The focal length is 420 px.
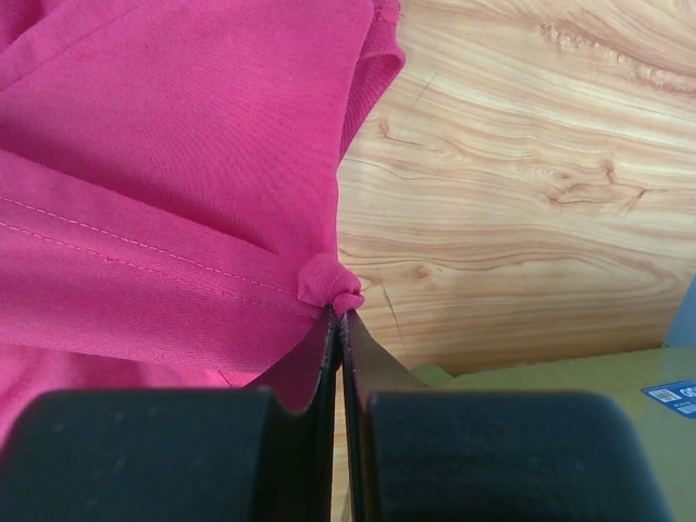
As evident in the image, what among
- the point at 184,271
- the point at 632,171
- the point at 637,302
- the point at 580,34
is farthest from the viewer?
the point at 637,302

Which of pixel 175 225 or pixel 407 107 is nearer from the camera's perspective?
pixel 175 225

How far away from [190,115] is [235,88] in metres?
0.020

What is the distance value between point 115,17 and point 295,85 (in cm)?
6.4

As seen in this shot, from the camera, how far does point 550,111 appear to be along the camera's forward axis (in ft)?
0.755

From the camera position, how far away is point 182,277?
157 mm

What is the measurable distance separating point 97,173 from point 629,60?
0.279m

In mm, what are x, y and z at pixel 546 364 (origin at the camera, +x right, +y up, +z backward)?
(132, -69, -271)

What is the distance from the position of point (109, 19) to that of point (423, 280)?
0.185 m

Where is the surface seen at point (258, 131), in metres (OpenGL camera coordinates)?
(-0.033, 0.050, -0.165)

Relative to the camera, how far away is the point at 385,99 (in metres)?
0.195

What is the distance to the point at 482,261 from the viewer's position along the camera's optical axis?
9.92 inches

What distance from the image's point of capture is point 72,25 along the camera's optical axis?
0.448 feet

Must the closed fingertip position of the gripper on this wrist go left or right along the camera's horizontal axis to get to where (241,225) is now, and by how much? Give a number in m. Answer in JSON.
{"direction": "left", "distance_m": 0.040}

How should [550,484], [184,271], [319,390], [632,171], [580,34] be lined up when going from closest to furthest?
[550,484], [319,390], [184,271], [580,34], [632,171]

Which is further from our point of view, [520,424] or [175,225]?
[175,225]

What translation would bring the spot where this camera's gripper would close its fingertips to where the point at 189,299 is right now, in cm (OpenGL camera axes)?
(-5.7, 0.5, -0.9)

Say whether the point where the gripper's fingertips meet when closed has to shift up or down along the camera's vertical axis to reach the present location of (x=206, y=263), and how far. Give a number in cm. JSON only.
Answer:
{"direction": "up", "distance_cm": 1.9}

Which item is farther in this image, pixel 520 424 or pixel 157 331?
pixel 157 331

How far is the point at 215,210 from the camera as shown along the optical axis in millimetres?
168

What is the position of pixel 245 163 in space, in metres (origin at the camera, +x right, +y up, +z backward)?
(-0.039, 0.038, -0.167)

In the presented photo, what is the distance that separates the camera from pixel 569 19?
0.700 ft

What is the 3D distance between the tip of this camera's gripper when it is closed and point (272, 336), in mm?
31

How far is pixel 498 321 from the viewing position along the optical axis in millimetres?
276

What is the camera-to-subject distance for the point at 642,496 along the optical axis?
2.8 cm

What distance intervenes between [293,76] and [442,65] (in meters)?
0.078

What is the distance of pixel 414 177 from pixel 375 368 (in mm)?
145
